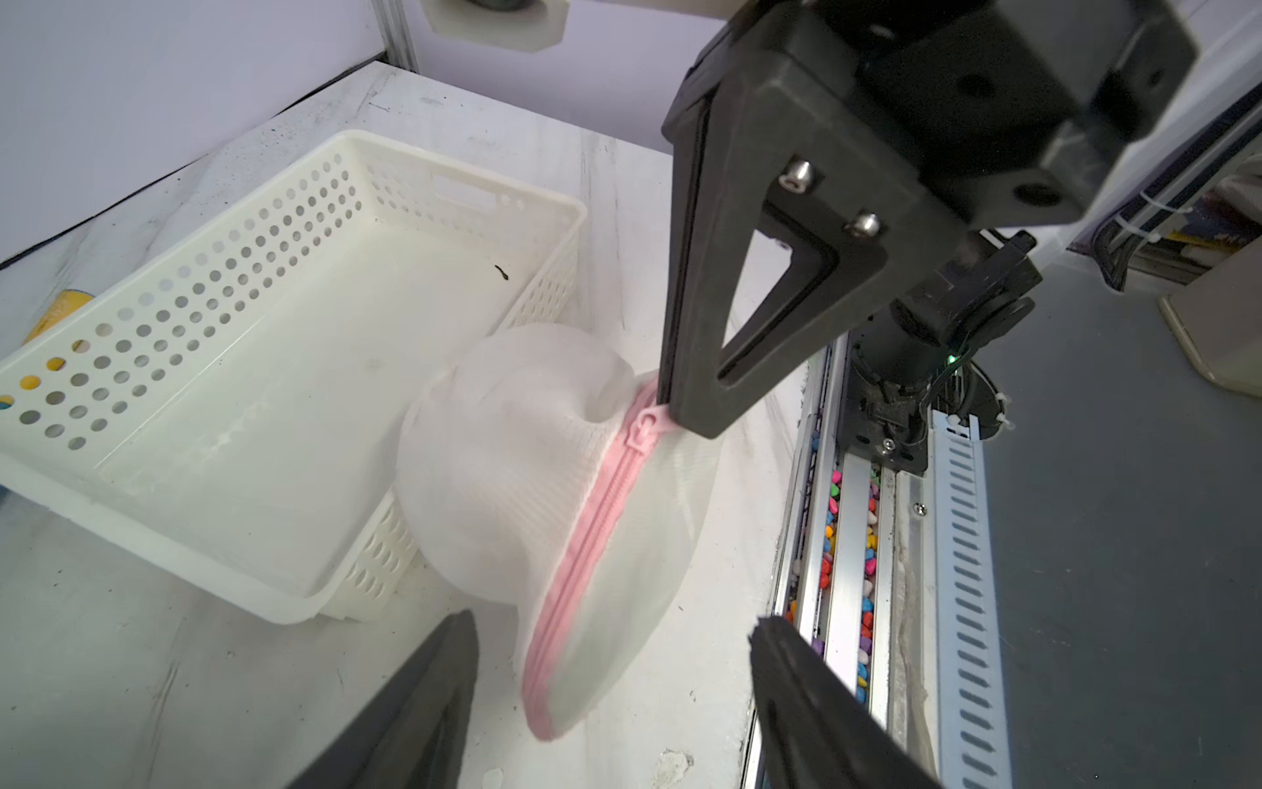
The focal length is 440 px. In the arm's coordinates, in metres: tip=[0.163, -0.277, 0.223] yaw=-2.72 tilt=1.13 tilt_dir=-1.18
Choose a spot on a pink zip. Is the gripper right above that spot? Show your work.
Pink zip: at (600, 519)
Where the gripper would land: (599, 713)
Gap right in the image: about -0.005 m
Gap up in the image: about 0.032 m
Image right, in the arm's axes = (cos(yaw), sin(yaw)) = (cos(-2.72), sin(-2.72)) = (-0.912, -0.409)
Image up, in the arm's axes = (-sin(yaw), cos(yaw)) = (0.409, -0.912)
Move = gap right * image right + gap up * image up = -0.005 * (-0.912, -0.409) + 0.032 * (0.409, -0.912) = (0.018, -0.027) m
Target = tip + move = (0.163, -0.277) + (0.018, -0.027) = (0.181, -0.304) m
Length of the move = sqrt(0.018^2 + (-0.027)^2) = 0.032 m
Lined up (within 0.02 m)? 0.032 >= 0.02, so no
